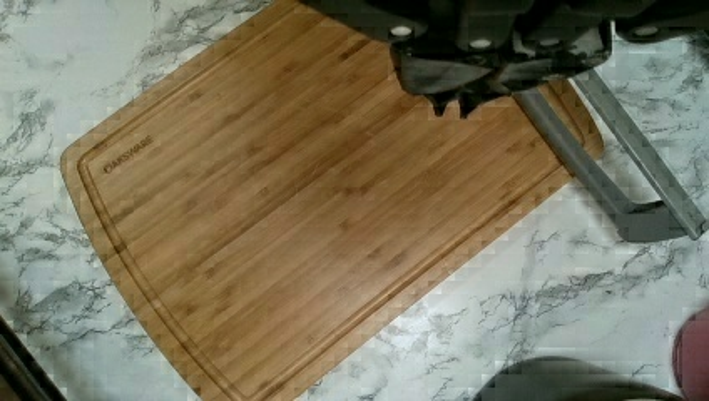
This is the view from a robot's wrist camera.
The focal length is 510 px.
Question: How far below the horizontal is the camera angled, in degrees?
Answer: Approx. 82°

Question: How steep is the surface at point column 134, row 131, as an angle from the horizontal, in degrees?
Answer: Approx. 3°

